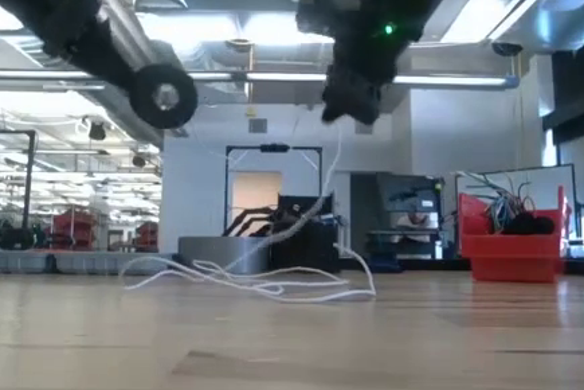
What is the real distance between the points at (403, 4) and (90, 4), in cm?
26.3
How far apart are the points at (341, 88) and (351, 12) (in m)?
0.081
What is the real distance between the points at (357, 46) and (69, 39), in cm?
25.5
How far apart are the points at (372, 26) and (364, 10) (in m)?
0.016
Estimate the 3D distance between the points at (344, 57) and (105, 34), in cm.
24.3
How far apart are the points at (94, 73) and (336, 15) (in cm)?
24.4
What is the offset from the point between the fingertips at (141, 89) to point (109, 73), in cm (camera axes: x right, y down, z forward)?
-2.4, -0.8, -2.9
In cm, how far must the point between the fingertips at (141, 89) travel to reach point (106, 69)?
4.2
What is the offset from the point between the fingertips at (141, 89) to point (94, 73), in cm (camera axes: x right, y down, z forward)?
-3.5, -0.6, -3.8
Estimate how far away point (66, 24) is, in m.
0.357
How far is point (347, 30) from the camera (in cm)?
40.8
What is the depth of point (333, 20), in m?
0.392
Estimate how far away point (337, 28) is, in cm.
40.3
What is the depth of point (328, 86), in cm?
38.0
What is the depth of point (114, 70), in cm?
45.1
